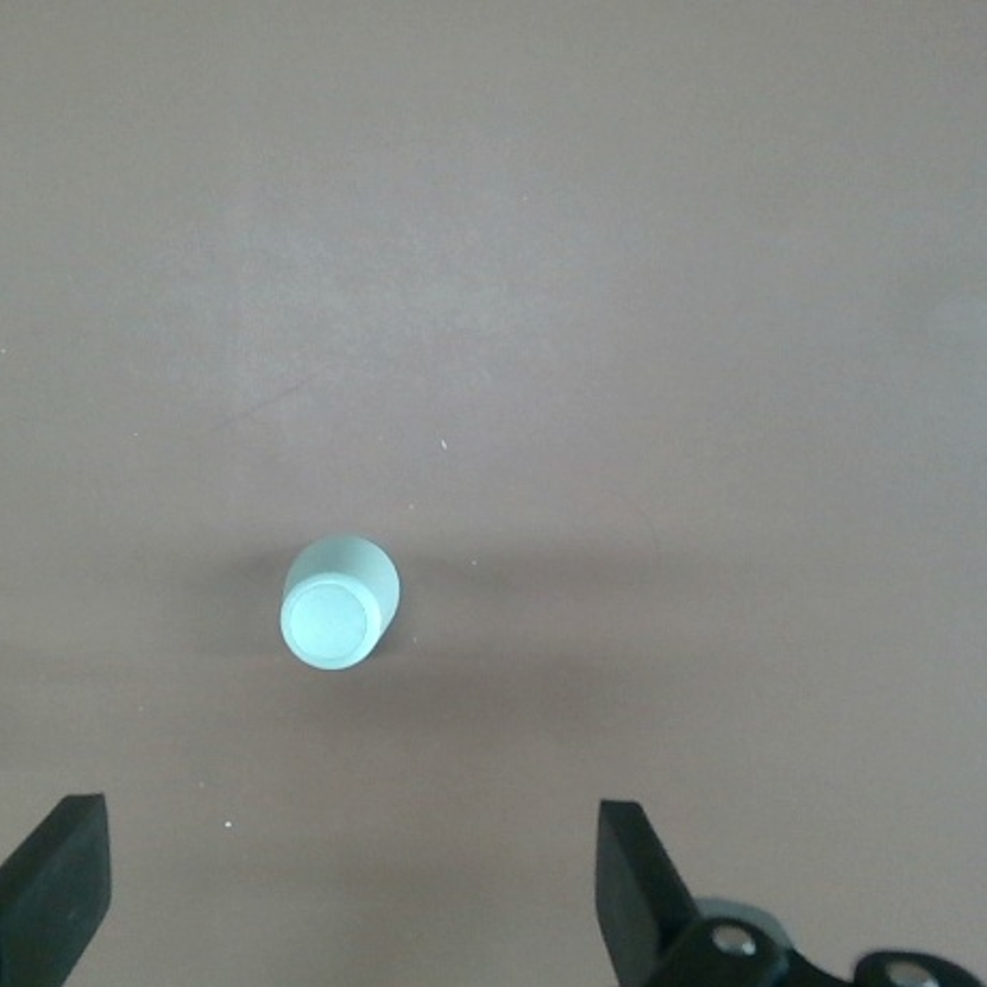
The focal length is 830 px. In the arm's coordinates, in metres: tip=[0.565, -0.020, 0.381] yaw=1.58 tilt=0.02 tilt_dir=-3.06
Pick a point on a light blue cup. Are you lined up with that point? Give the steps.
Light blue cup: at (342, 588)
Spot straight below the gripper: (396, 554)
Offset right in the picture ≈ -0.028 m
Offset up in the picture ≈ -0.006 m
Picture right, in the arm's axes = (cos(yaw), sin(yaw)) = (cos(1.58), sin(1.58)) = (-0.009, 1.000)
Picture up, in the arm's axes = (-sin(yaw), cos(yaw)) = (-1.000, -0.009)
Move = offset right × picture right + offset up × picture up = -0.028 × (-0.009, 1.000) + (-0.006) × (-1.000, -0.009) = (0.006, -0.028) m
New position = tip + move = (0.565, -0.020) + (0.006, -0.028) = (0.571, -0.048) m
Distance to move = √(0.006² + (-0.028)²) = 0.029 m
Lined up (within 0.02 m)? 0.029 ≥ 0.02, so no
